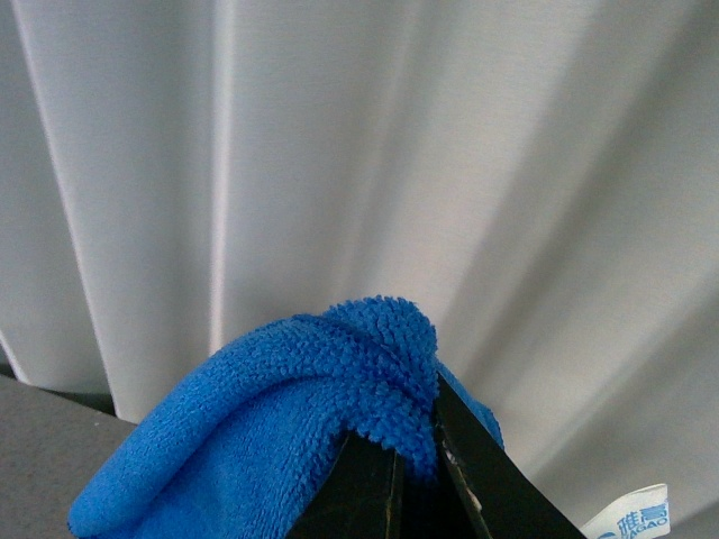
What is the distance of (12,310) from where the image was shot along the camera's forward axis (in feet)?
1.759

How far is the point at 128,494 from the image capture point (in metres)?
0.127

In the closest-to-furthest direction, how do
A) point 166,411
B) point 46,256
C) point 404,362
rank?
1. point 404,362
2. point 166,411
3. point 46,256

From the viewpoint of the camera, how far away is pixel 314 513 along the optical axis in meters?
0.060

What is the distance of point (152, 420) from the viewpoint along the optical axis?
0.391 feet

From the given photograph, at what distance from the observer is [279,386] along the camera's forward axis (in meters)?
0.094

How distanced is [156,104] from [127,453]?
286 millimetres

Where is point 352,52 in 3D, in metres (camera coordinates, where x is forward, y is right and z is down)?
(0.285, -0.005, -0.143)

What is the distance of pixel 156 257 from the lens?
1.453 ft

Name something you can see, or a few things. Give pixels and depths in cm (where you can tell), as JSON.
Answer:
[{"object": "white label", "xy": [629, 520]}, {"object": "blue towel", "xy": [271, 450], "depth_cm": 9.0}]

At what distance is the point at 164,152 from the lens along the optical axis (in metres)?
0.360

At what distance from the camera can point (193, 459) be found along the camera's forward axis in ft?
0.395

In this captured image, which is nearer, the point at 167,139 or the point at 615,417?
the point at 167,139

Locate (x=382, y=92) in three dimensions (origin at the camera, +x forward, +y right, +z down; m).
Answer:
(0.300, 0.015, -0.123)

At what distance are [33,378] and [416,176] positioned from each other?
63.0 cm

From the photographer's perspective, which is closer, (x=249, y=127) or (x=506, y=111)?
(x=506, y=111)

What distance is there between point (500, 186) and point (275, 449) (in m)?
0.276

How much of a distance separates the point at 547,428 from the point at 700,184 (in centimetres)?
25.7
